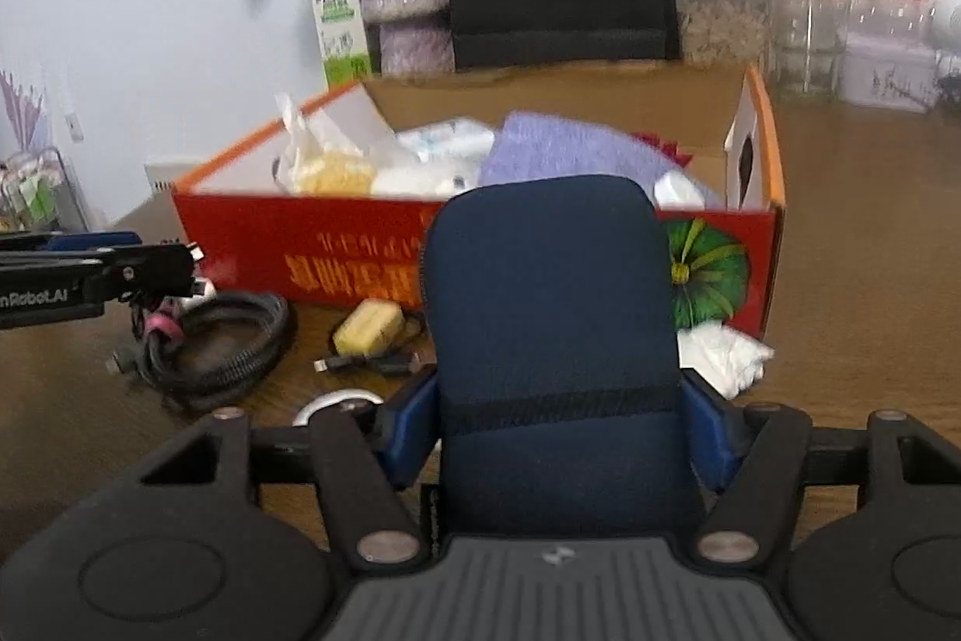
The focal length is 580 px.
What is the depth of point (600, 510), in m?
0.101
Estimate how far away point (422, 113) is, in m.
0.475
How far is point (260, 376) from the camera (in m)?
0.247
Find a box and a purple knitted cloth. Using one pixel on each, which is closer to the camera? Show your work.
Box: pixel (311, 249), depth ≈ 27.2 cm
Purple knitted cloth: pixel (536, 147), depth ≈ 30.5 cm
Depths: 27.2 < 30.5
Closer to the camera: box
